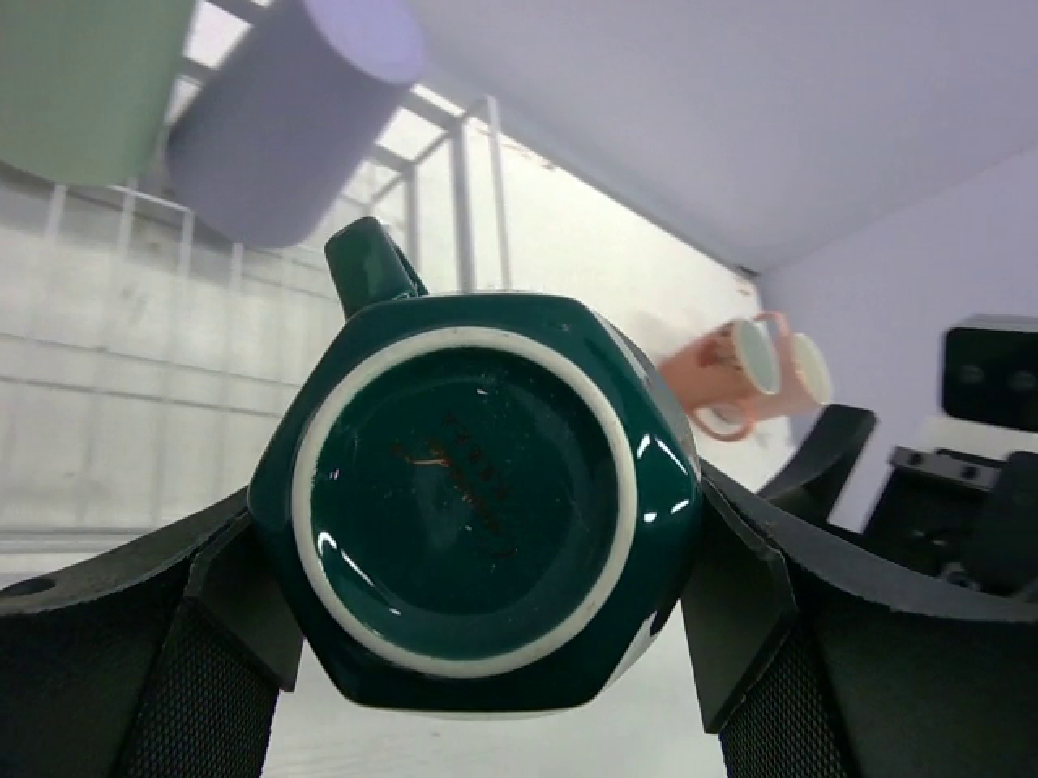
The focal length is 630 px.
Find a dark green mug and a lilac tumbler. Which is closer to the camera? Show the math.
Dark green mug: at (474, 493), depth: about 9.2 cm
Lilac tumbler: at (276, 133), depth: about 27.9 cm
Depths: 9.2 < 27.9
Closer to the camera: dark green mug
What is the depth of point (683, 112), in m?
0.678
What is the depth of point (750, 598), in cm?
9.2
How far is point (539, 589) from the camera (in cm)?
9.1
